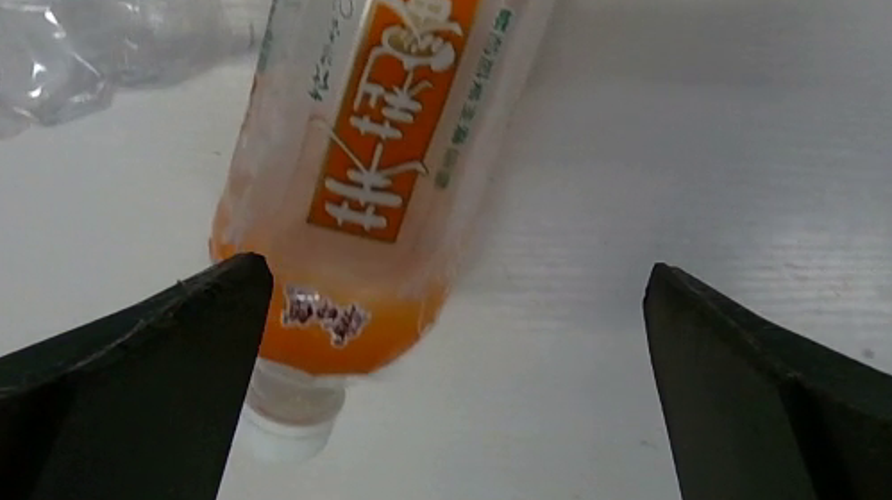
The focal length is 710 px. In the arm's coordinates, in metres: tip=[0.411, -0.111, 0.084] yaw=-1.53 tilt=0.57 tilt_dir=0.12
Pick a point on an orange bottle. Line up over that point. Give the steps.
Orange bottle: at (412, 81)
Spot straight below the gripper: (461, 240)
Offset right in the picture ≈ -0.008 m
Offset up in the picture ≈ 0.040 m
Picture right, in the arm's axes = (cos(yaw), sin(yaw)) = (cos(-1.53), sin(-1.53)) = (0.041, -0.999)
Picture up, in the arm's axes = (-sin(yaw), cos(yaw)) = (0.999, 0.041)
Move = offset right × picture right + offset up × picture up = -0.008 × (0.041, -0.999) + 0.040 × (0.999, 0.041) = (0.040, 0.010) m
New position = tip + move = (0.411, -0.111) + (0.040, 0.010) = (0.451, -0.101) m
Distance to move = √(0.040² + 0.010²) = 0.041 m
Lined up to begin with (within 0.02 m)? 0.041 ≥ 0.02, so no
